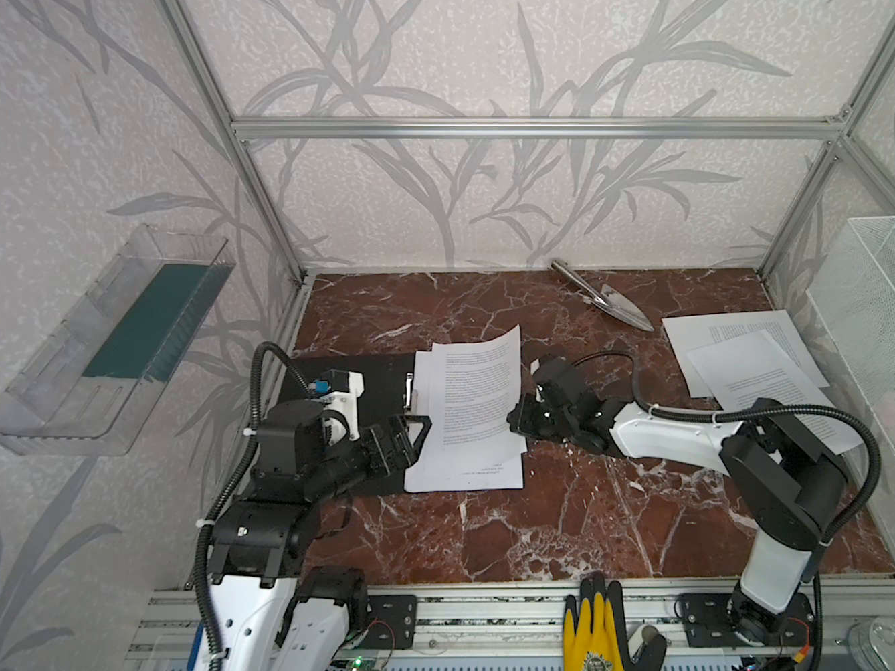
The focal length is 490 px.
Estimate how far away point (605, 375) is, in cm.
105.3
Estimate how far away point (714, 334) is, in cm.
112.2
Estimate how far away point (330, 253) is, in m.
1.235
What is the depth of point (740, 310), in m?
1.170
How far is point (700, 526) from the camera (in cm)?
84.9
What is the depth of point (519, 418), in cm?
80.5
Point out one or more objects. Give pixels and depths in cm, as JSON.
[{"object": "green circuit board", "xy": [360, 664], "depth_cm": 72.2}, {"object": "silver metal trowel", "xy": [605, 297], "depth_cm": 117.6}, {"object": "aluminium frame post", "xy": [284, 243], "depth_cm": 117.4}]
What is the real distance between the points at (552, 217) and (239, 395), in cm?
78.9
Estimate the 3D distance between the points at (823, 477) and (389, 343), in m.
0.846
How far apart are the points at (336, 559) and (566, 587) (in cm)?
38.2
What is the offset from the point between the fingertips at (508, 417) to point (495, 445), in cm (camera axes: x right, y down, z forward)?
-2.3, 5.9, 2.7
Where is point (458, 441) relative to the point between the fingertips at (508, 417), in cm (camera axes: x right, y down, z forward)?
-9.4, 5.1, 2.7
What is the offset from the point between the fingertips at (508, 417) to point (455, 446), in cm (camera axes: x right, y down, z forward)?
-10.1, 6.0, 2.7
